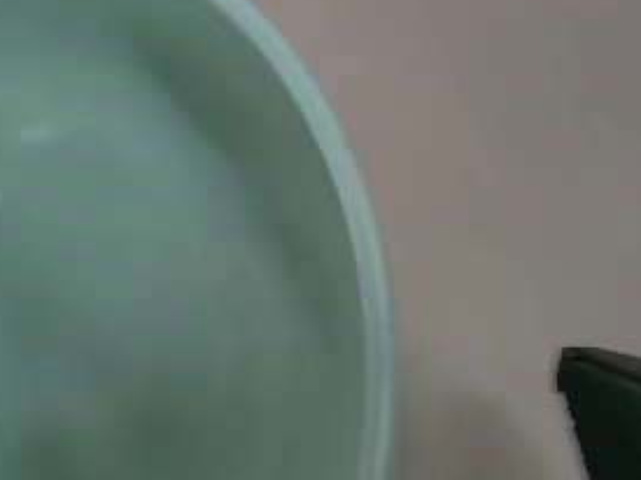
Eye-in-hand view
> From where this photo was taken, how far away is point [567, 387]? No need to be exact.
4 in
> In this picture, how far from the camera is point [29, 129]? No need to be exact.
6 in
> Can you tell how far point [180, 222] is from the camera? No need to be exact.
6 in
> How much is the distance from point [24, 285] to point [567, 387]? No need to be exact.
4 in
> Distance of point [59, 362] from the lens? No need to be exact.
6 in
